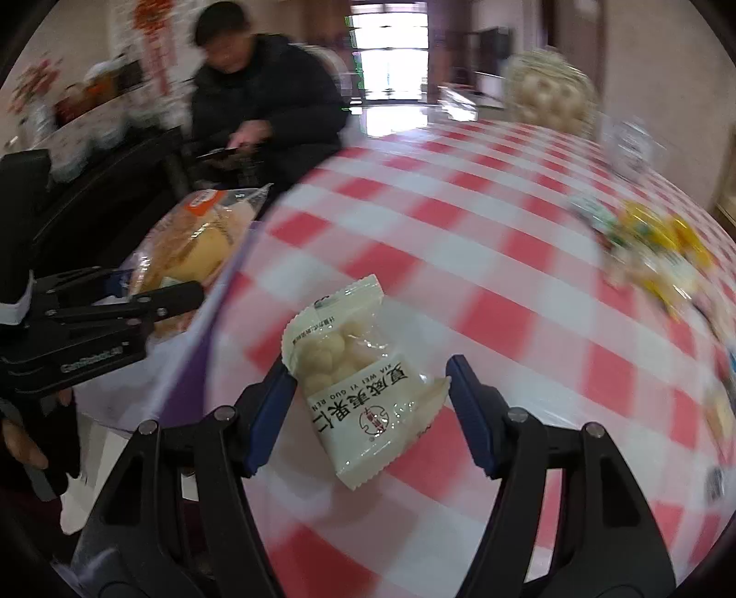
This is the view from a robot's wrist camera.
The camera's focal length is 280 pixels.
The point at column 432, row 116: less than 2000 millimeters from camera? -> No
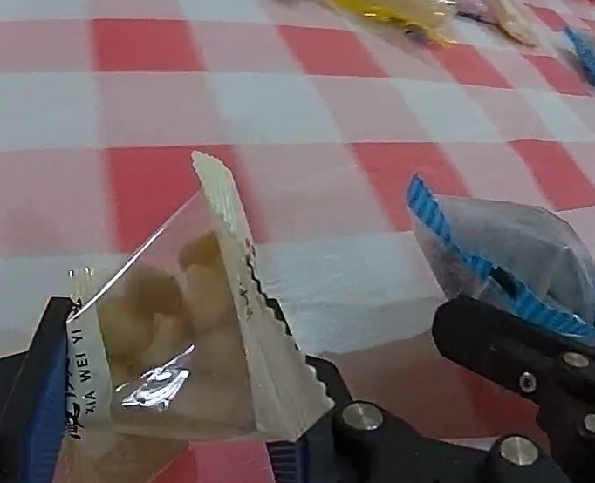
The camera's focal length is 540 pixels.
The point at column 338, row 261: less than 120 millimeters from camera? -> No
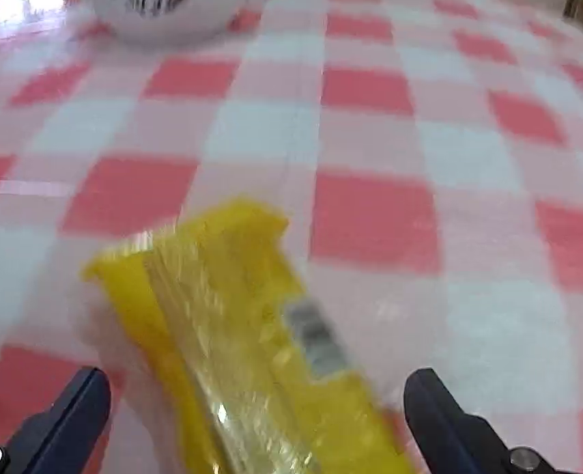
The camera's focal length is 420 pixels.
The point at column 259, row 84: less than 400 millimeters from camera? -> Yes
